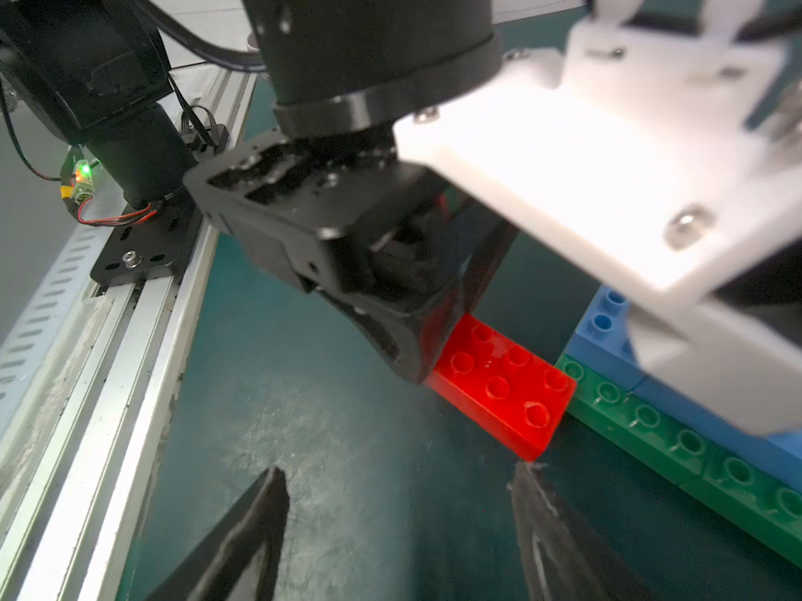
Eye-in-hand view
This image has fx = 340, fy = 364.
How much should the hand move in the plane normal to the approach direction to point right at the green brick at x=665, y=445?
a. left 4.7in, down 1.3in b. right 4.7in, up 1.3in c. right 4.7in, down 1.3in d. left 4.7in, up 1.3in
c. right 4.7in, down 1.3in
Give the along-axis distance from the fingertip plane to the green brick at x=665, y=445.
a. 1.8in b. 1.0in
a. 1.8in
